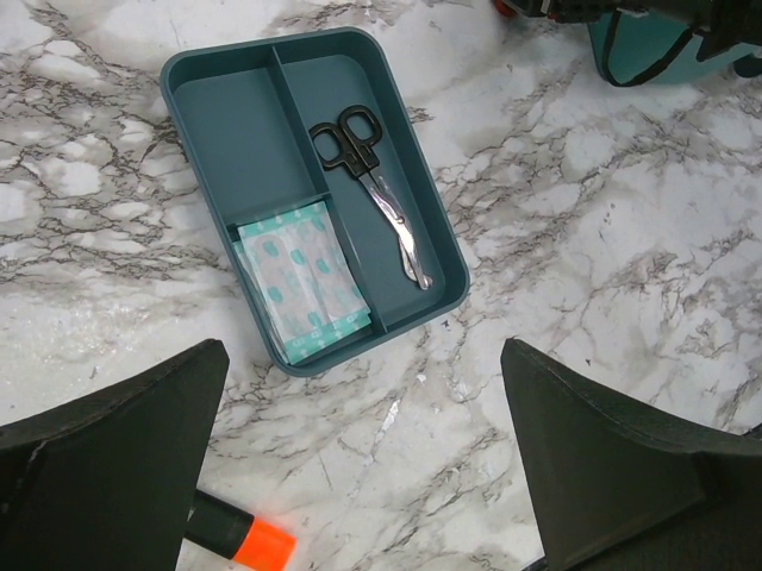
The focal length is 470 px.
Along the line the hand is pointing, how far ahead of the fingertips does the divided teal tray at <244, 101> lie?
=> 0.227 m
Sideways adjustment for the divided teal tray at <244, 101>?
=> 0.091 m left
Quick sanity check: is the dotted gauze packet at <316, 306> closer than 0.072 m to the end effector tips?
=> no
